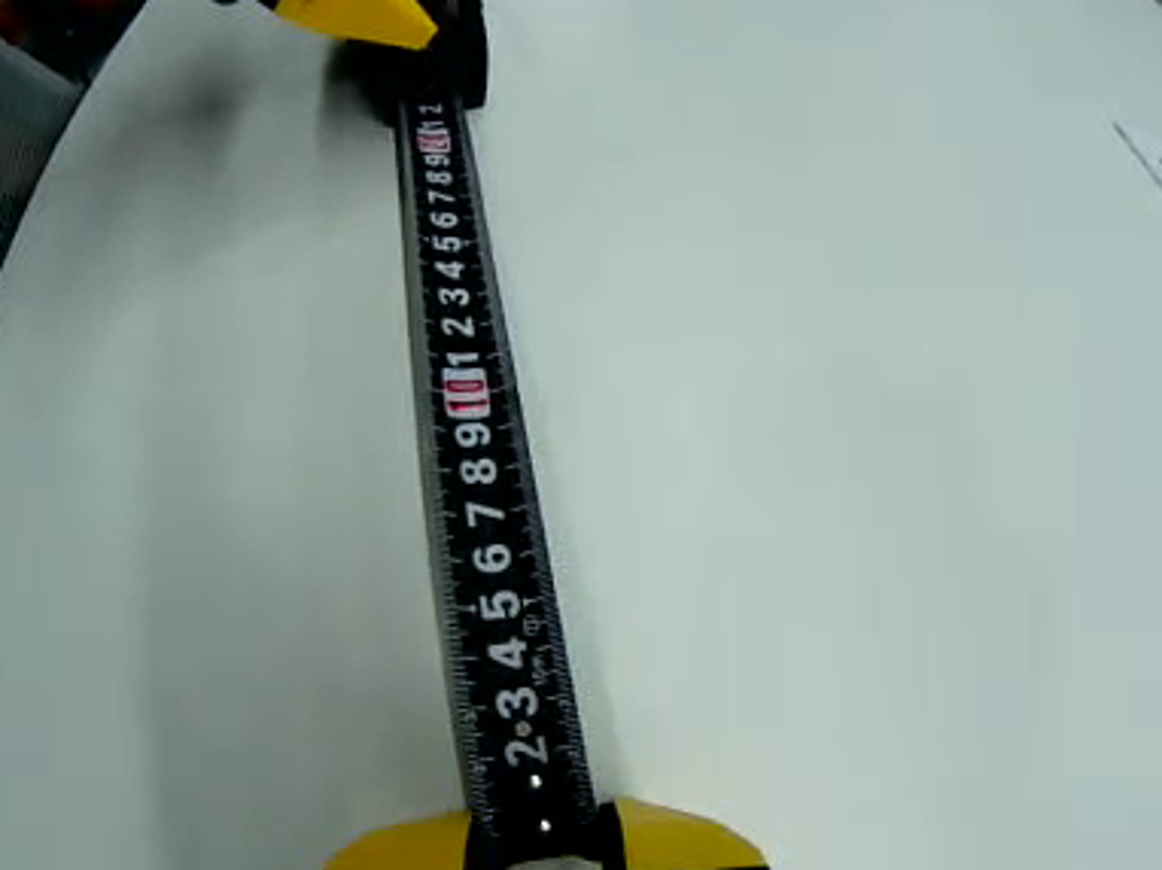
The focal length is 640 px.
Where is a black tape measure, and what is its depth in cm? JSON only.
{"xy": [512, 689], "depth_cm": 11.6}
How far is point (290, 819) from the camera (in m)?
0.126
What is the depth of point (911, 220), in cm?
17.3
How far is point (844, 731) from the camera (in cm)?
12.6
